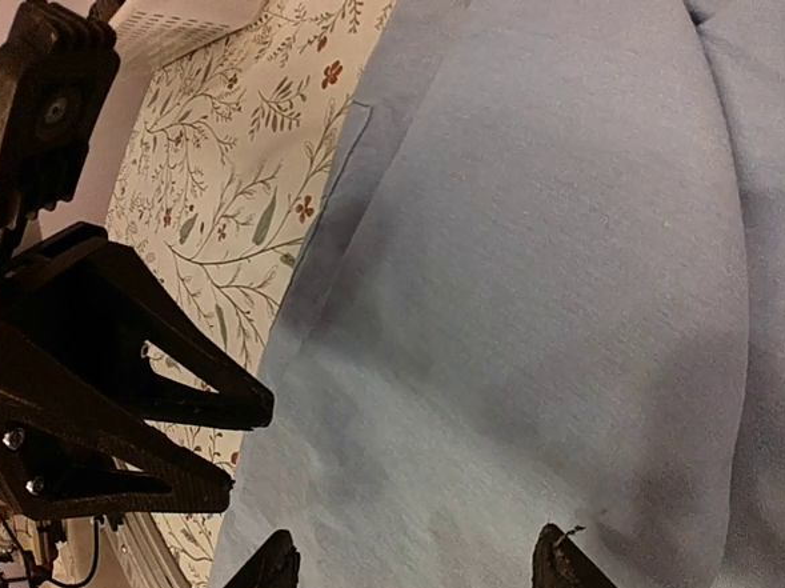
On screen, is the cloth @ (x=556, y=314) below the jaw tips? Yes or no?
no
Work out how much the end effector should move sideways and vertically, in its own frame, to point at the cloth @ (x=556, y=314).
4.0 cm right, 3.6 cm up
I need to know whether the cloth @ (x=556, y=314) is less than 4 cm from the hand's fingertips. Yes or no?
no
